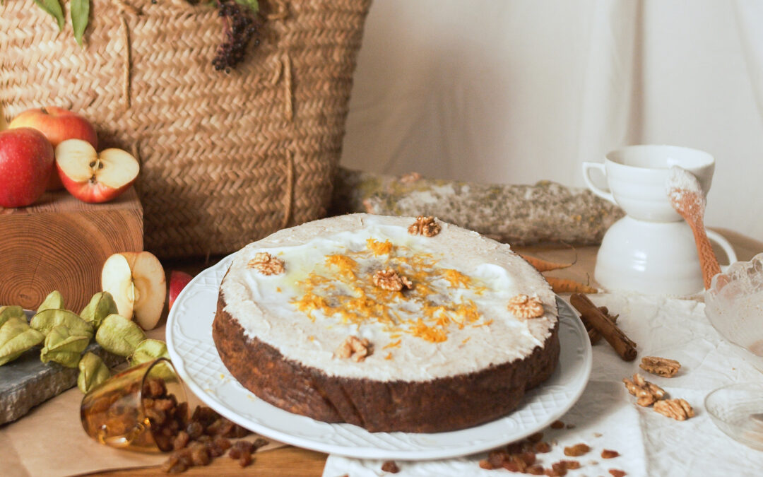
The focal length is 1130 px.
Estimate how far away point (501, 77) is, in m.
1.419
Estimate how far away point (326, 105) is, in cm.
112.6
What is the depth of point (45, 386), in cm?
85.0
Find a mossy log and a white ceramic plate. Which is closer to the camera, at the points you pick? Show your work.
Mossy log: at (483, 206), depth ~ 118.4 cm
White ceramic plate: at (350, 436), depth ~ 76.0 cm
Depths: 76.0 < 118.4
Closer to the camera: white ceramic plate
